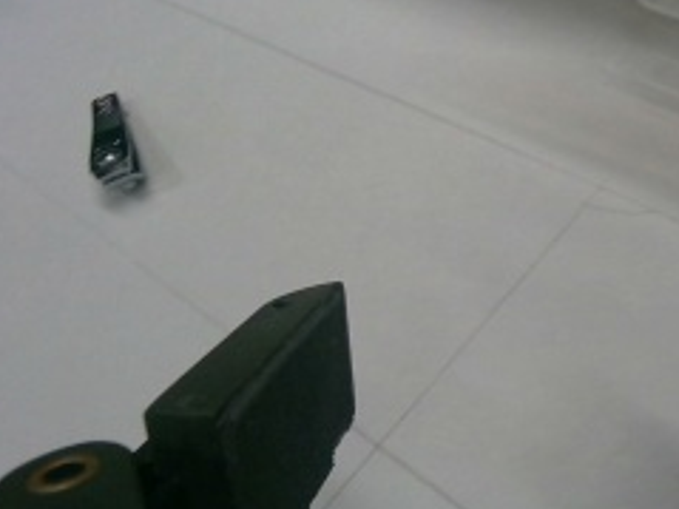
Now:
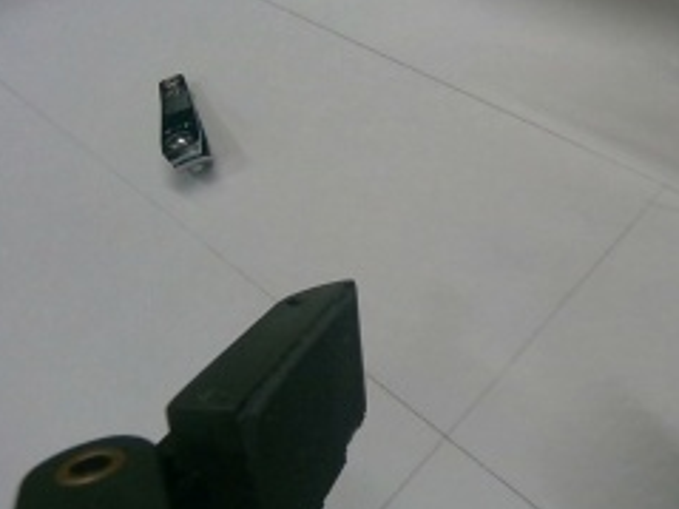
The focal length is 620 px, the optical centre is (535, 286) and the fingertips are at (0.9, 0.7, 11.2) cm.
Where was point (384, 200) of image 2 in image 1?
[320, 211]
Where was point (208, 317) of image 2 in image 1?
[137, 335]
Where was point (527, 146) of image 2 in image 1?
[463, 152]
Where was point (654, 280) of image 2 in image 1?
[591, 279]
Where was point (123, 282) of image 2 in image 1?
[49, 303]
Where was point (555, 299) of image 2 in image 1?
[492, 302]
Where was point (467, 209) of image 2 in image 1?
[403, 216]
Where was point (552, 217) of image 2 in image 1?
[488, 221]
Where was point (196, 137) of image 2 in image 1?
[126, 154]
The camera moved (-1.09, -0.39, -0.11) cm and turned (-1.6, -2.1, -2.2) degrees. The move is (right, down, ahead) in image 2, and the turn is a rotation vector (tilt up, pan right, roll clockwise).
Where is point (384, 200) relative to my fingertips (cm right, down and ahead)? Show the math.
Match in image 1: (320, 211)
Lens distortion: small
Without the rotation = (320, 211) rotated by (1.6, 2.1, 2.2) degrees = (348, 187)
Parallax in x = 348 - 384 = -36 px
Pixels from centre = 348 - 535 = -187 px
Depth = (focal length * move right - pixels from centre * move ahead) / parallax = (620 * (-1.09) - (-187) * (-0.11)) / (-36) = (-675.8 - 20.57) / (-36) = -696.37 / (-36) = 19.3 cm
Right of the camera = (x - centre x) * depth / focal length = (384 - 535) * 19.3 / 620 = -4.7 cm
Down from the camera = (y - centre y) * depth / focal length = (200 - 286) * 19.3 / 620 = -2.7 cm
From the fingertips = (right, down, depth) - fingertips = (-4.7, -2.7, 19.3) - (0.9, 0.7, 11.2) = (-5.6, -3.4, 8.1) cm
Between the fingers? no
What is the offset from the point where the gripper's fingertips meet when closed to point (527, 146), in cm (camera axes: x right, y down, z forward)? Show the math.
Match in image 1: (463, 152)
Lens distortion: small
Without the rotation = (463, 152) rotated by (1.6, 2.1, 2.2) degrees = (491, 132)
Parallax in x = 491 - 527 = -36 px
Pixels from centre = 491 - 535 = -44 px
Depth = (focal length * move right - pixels from centre * move ahead) / parallax = (620 * (-1.09) - (-44) * (-0.11)) / (-36) = (-675.8 - 4.84) / (-36) = -680.64 / (-36) = 18.9 cm
Right of the camera = (x - centre x) * depth / focal length = (527 - 535) * 18.9 / 620 = -0.2 cm
Down from the camera = (y - centre y) * depth / focal length = (146 - 286) * 18.9 / 620 = -4.3 cm
From the fingertips = (right, down, depth) - fingertips = (-0.2, -4.3, 18.9) - (0.9, 0.7, 11.2) = (-1.1, -5.0, 7.7) cm
Between the fingers? no
